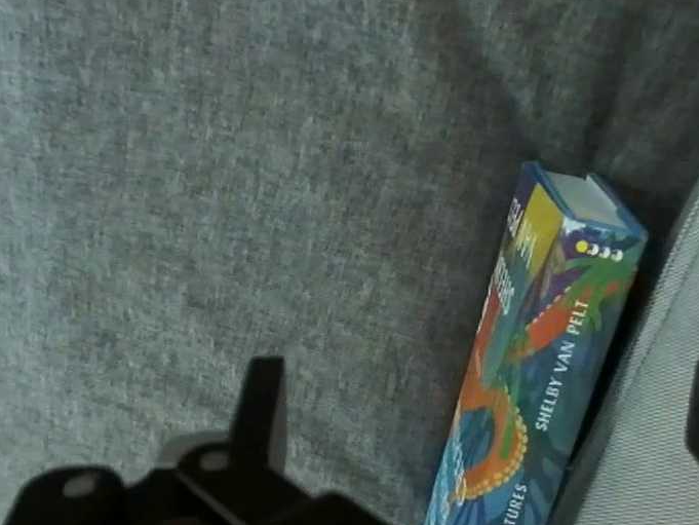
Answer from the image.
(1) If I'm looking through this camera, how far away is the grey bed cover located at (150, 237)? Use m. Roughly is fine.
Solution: 0.48 meters
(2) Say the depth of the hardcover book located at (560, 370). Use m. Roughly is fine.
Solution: 0.30 meters
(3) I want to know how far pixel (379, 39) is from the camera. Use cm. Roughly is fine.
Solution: 39 centimeters
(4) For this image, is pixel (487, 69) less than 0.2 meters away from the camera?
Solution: no
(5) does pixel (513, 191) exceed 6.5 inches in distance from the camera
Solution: yes
